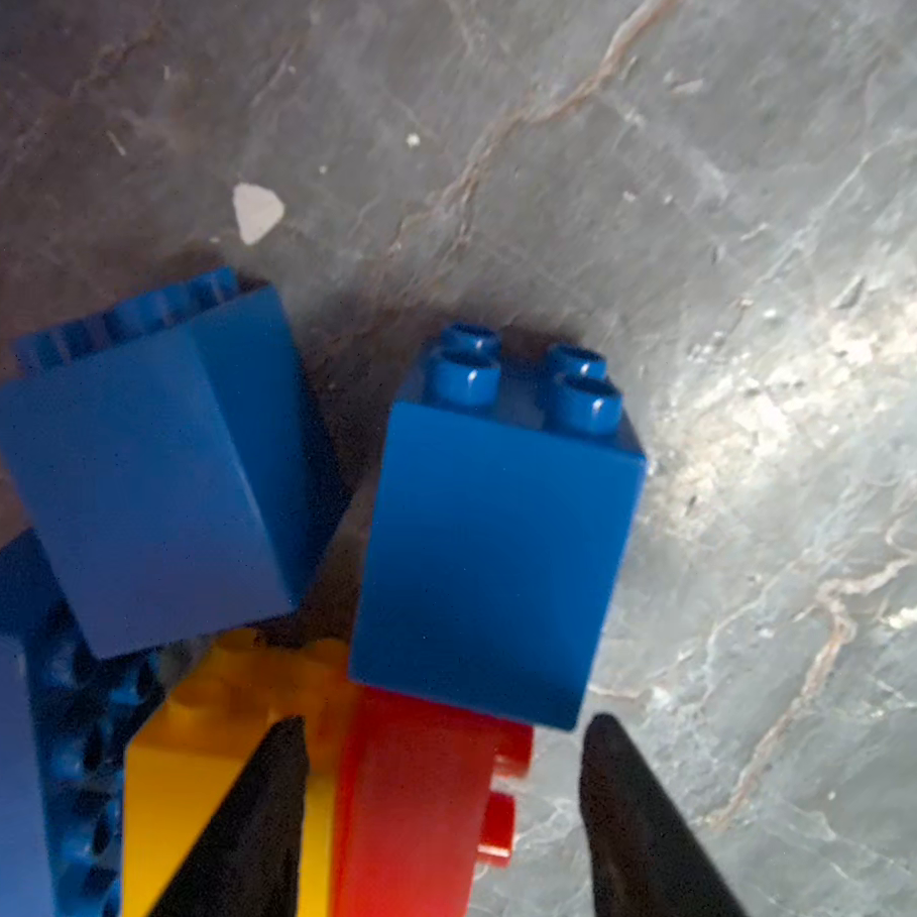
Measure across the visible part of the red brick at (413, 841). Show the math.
True size ~ 2.6 cm
Endpoints: (333, 823), (501, 862)
Size in pixels = sqrt((501 - 333)**2 + (862 - 823)**2) = 172 px
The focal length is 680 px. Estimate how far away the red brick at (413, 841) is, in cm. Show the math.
Depth = focal length * true size / size in pixels = 680 * 2.6 / 172 = 10.3 cm
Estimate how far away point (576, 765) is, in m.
0.13
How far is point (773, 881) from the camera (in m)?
0.13
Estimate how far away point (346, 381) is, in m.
0.12
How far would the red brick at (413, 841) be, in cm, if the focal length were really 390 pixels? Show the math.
Depth = focal length * true size / size in pixels = 390 * 2.6 / 172 = 5.9 cm
